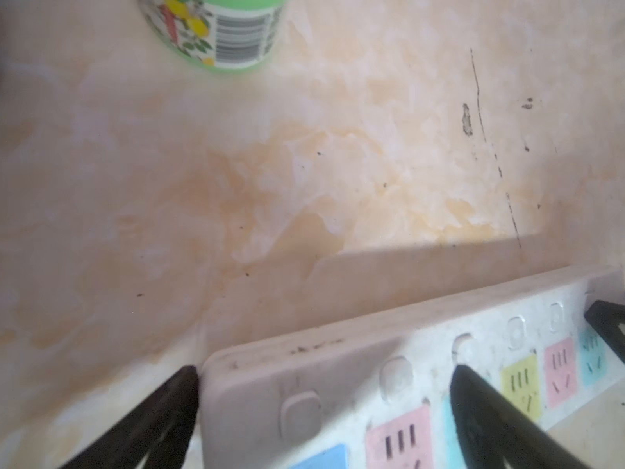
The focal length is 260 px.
What's nearer the camera in this picture, the spot at pixel x=23, y=165 or the spot at pixel x=540, y=396?
Answer: the spot at pixel x=23, y=165
What's the depth to the spot at pixel x=545, y=424?
Answer: 14.5 cm
Distance from camera to the spot at pixel x=475, y=226 minus distance to the spot at pixel x=354, y=255: what is it?
Answer: 3.5 cm
